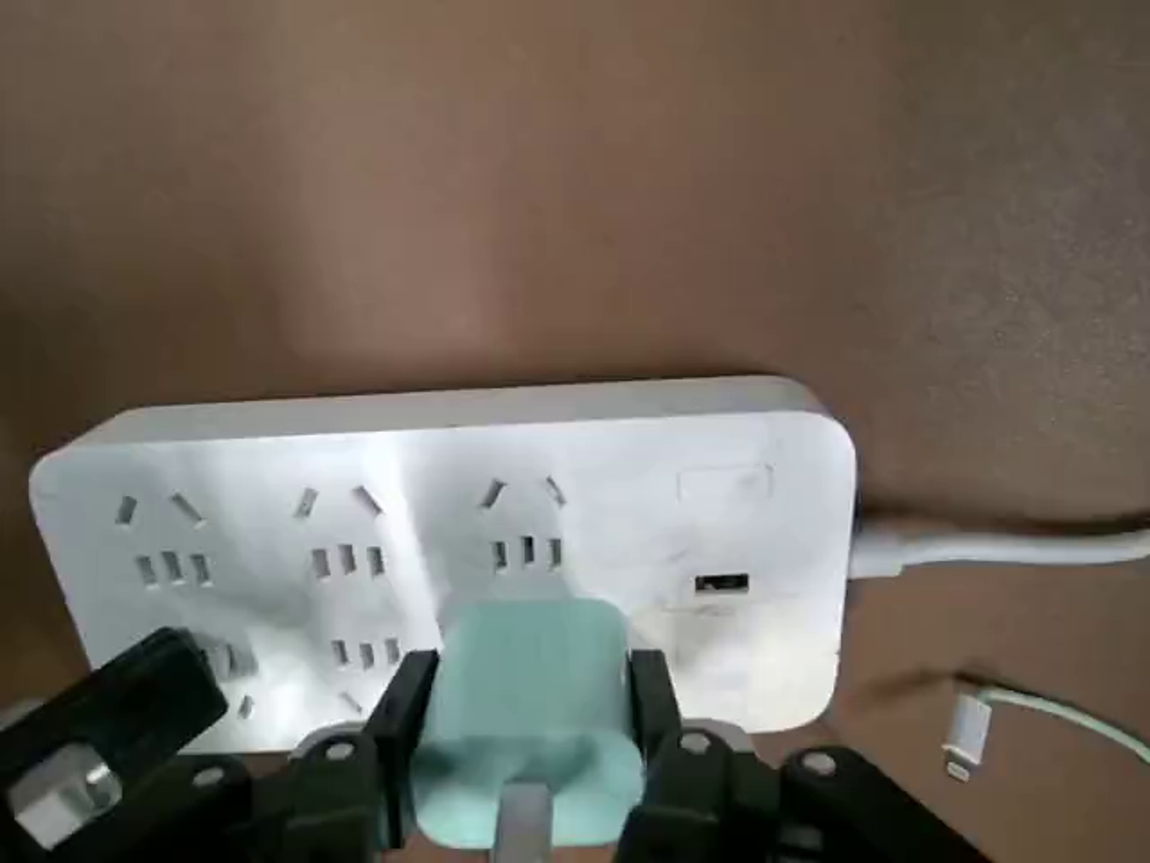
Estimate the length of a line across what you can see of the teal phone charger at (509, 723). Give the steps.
Physical span ≈ 3.7 cm
Edges: (423, 726), (629, 720)
Span in pixels = √((629 − 423)² + (726 − 720)²) = 206 px
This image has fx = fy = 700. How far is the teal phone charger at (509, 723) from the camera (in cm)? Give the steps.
Depth = focal length × physical span / span in pixels = 700 × 3.7 / 206 = 12.6 cm
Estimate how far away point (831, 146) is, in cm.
15.3
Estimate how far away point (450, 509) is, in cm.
15.2
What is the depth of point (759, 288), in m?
0.16
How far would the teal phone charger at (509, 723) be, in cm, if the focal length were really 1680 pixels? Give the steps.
Depth = focal length × physical span / span in pixels = 1680 × 3.7 / 206 = 30.2 cm
